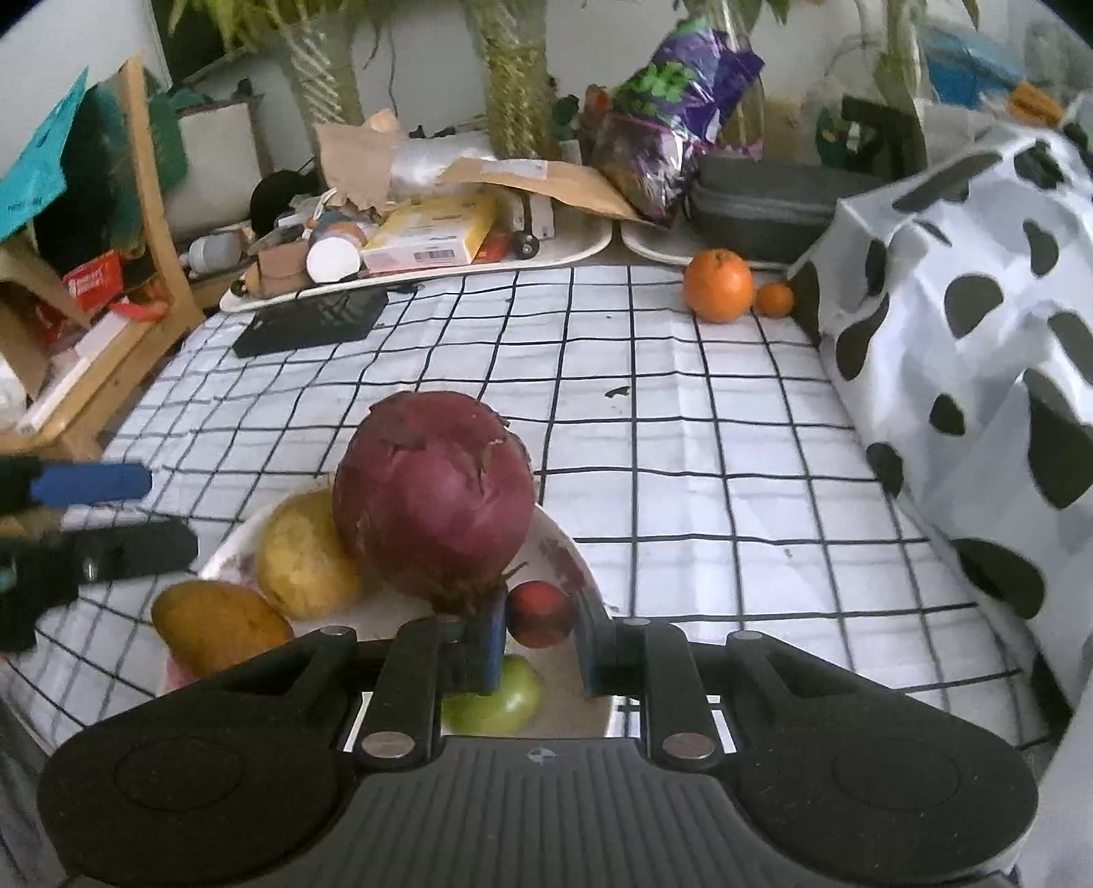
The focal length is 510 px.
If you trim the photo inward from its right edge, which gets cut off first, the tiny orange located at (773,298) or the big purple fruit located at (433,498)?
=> the tiny orange
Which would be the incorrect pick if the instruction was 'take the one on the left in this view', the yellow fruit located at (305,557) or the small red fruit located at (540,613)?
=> the small red fruit
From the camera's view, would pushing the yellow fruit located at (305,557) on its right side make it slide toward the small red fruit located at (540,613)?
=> no
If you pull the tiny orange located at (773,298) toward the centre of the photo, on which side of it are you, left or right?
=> left
